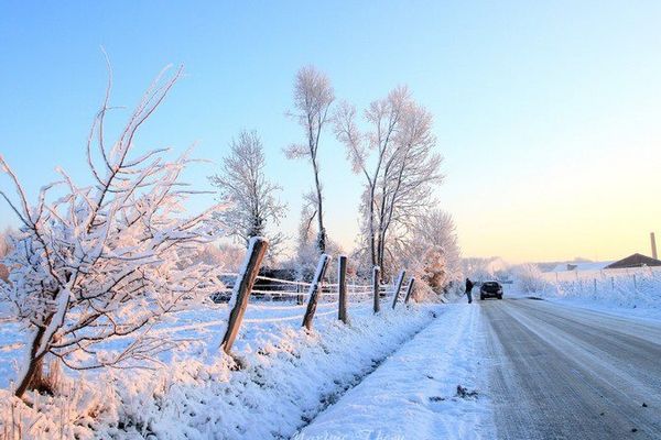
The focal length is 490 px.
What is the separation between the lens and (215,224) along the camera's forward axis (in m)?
3.36

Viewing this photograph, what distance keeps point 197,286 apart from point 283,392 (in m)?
2.23

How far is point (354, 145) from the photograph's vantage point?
29844 millimetres

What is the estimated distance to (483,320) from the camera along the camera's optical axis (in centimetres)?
1566

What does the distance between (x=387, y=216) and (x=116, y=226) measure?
2693 cm

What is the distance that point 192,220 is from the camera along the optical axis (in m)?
3.25

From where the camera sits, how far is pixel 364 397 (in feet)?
16.4

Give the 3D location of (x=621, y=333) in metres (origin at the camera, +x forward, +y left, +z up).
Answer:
(10.53, -6.28, -2.46)

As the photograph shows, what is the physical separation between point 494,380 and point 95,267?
192 inches

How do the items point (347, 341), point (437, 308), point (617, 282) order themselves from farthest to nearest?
point (617, 282) > point (437, 308) > point (347, 341)

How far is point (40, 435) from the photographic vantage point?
2680 mm

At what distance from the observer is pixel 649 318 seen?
606 inches

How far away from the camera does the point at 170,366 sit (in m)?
4.12

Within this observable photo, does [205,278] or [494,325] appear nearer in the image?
[205,278]

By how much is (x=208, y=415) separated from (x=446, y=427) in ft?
6.31

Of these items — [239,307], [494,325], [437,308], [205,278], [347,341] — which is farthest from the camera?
[437,308]

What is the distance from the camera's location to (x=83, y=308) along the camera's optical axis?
297cm

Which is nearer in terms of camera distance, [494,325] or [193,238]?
[193,238]

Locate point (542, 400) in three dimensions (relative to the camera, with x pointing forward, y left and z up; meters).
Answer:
(4.87, -2.11, -1.81)

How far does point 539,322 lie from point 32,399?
13702mm

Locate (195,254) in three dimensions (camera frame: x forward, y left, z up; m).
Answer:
(3.50, 0.97, -0.25)

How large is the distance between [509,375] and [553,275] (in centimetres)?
7338
